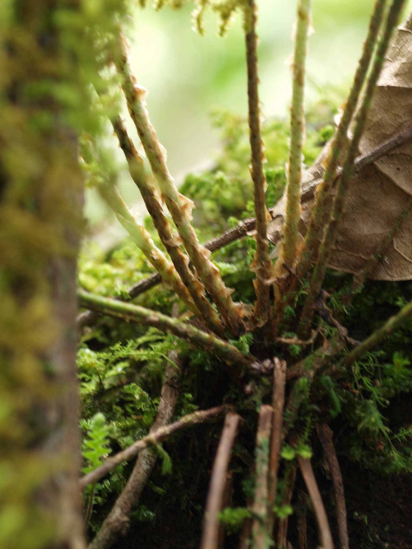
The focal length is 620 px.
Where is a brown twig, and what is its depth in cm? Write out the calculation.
Position in the image: (276, 434)
Edge pixels: (269, 533), (282, 360)
Size in the image = sqrt((282 - 269)^2 + (533 - 360)^2) = 173 px
Real size ≈ 3.5 cm
Depth = focal length * real size / size in the image = 620 * 3.5 / 173 = 12.5 cm
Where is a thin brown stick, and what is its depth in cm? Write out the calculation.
Position in the image: (166, 232)
Edge pixels: (113, 121), (221, 335)
Size in the image = sqrt((221 - 113)^2 + (335 - 121)^2) = 240 px
Real size ≈ 5.5 cm
Depth = focal length * real size / size in the image = 620 * 5.5 / 240 = 14.2 cm
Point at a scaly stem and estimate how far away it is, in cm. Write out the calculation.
Position in the image: (176, 199)
Edge pixels: (121, 39), (235, 335)
Size in the image = sqrt((235 - 121)^2 + (335 - 39)^2) = 317 px
Real size ≈ 7.2 cm
Depth = focal length * real size / size in the image = 620 * 7.2 / 317 = 14.1 cm
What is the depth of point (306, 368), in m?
0.133
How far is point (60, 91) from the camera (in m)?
0.096
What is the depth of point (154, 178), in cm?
14.0
